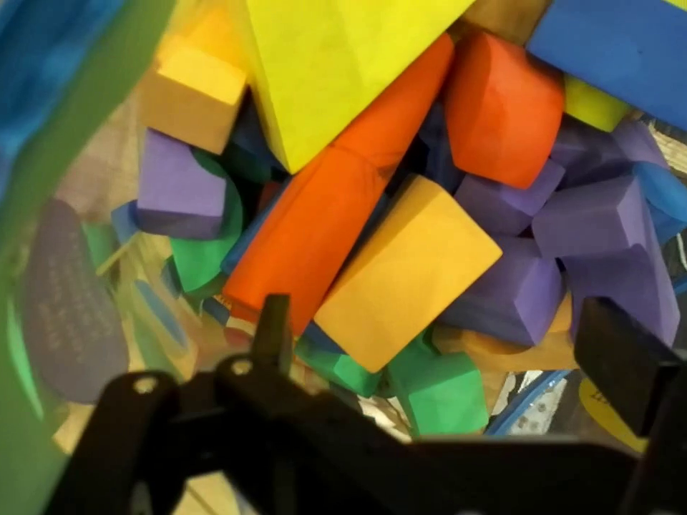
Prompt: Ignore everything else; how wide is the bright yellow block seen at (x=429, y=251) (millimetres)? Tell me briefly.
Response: Around 42 mm across.

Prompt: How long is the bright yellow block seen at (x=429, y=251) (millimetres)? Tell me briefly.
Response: I'd say 73 mm.

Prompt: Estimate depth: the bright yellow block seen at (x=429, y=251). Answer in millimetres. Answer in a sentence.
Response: The bright yellow block seen at (x=429, y=251) sits about 211 mm away.

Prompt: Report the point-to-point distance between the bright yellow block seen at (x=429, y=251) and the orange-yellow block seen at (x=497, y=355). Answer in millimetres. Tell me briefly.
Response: 105 mm or so.

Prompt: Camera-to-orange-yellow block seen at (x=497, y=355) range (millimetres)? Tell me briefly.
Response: It's 285 mm away.

